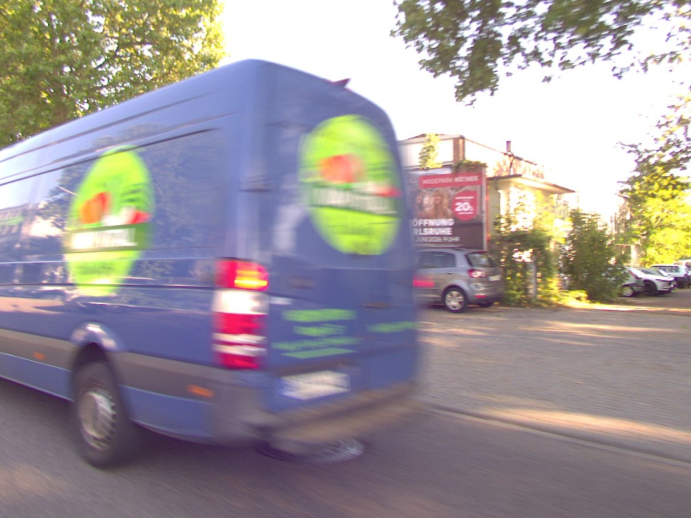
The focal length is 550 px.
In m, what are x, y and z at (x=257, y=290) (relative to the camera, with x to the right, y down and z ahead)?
(-0.42, 0.15, 2.64)

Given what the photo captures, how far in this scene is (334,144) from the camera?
100 inches

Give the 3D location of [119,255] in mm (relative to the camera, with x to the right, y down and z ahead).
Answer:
(-1491, -20, 3561)

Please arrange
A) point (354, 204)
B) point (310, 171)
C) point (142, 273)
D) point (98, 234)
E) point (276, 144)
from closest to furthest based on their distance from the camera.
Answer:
1. point (354, 204)
2. point (310, 171)
3. point (276, 144)
4. point (142, 273)
5. point (98, 234)

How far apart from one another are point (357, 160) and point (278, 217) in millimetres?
502

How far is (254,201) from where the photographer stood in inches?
110

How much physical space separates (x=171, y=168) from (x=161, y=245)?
48 centimetres

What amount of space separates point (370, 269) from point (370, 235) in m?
0.14

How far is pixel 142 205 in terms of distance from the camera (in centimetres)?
350

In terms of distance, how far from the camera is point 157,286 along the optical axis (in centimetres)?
321

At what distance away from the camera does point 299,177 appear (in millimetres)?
2666

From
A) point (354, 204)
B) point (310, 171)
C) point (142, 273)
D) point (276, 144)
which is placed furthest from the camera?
point (142, 273)

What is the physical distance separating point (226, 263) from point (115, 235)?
3.96 feet

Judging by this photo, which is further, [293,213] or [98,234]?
[98,234]

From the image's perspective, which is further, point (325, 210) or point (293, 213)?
point (293, 213)

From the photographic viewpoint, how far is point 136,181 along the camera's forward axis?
356cm

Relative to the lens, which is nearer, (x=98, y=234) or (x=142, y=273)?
(x=142, y=273)

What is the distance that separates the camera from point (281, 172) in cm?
273

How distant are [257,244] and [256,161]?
0.46 m

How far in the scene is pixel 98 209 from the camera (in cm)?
385

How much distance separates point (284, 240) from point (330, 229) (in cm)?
29

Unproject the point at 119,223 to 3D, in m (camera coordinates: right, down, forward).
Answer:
(-1.54, -0.23, 3.66)

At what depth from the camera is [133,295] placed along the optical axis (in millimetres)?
3375
